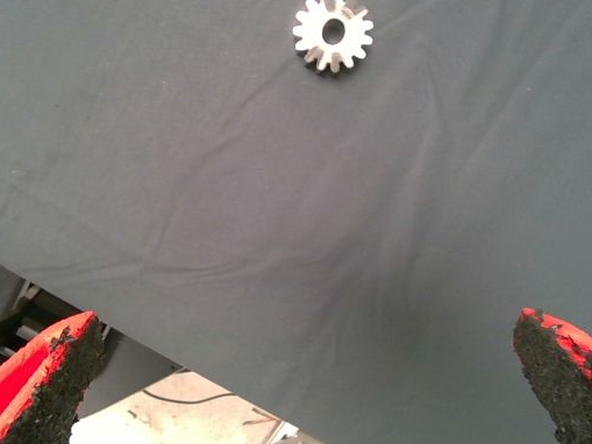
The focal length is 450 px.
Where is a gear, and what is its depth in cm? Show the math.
Pixel: (333, 27)
Endpoints: (305, 53), (363, 7)
Size in pixels = √((363 - 305)² + (53 - 7)²) = 74 px
True size ≈ 4.8 cm
Distance = focal length × true size / size in pixels = 450 × 4.8 / 74 = 29.2 cm
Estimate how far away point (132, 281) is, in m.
0.36
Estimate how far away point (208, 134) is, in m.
0.34
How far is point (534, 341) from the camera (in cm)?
9.2
